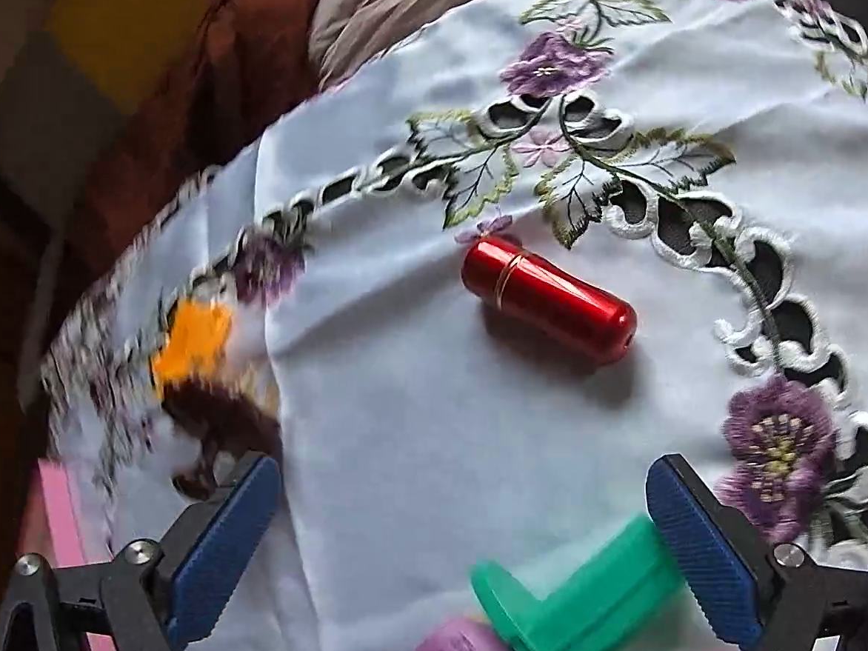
(1) Edge to edge, how wide is the red capsule at (550, 295)? Answer in centimetres. Leave out the unit.
Solution: 2.4
(2) The red capsule at (550, 295) or the green spool at (576, 614): which one is nearer the camera?
Solution: green spool
